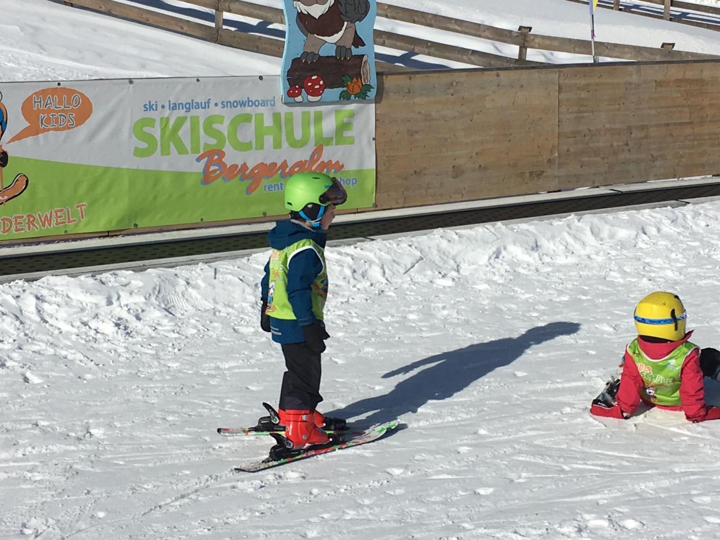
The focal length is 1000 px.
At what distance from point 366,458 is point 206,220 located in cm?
643

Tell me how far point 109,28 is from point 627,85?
35.4 ft

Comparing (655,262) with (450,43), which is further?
(450,43)

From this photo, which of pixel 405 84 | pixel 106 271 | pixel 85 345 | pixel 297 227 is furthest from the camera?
pixel 405 84

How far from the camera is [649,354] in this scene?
6051 millimetres

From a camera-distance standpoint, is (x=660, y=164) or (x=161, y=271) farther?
(x=660, y=164)

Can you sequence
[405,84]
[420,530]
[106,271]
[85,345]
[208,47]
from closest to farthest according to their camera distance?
[420,530]
[85,345]
[106,271]
[405,84]
[208,47]

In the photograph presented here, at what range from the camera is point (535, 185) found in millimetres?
13742

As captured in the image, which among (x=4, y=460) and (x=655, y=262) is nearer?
(x=4, y=460)

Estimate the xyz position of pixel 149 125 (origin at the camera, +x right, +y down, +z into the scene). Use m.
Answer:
(-2.35, -1.61, 11.23)

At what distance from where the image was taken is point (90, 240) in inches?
442

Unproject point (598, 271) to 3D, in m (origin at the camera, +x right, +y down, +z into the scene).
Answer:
(2.35, 0.02, 9.89)

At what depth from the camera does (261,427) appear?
20.1 ft

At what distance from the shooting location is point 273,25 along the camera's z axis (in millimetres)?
22500

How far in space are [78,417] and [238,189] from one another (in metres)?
5.60

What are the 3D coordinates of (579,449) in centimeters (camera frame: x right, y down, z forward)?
(126, 103, 578)

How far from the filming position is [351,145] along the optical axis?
40.8ft

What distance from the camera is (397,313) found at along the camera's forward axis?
345 inches

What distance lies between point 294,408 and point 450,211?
24.2 ft

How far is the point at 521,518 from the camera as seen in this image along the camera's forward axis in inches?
191

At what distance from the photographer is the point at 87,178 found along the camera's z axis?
431 inches

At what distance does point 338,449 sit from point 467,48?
1781cm

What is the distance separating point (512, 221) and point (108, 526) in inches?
312
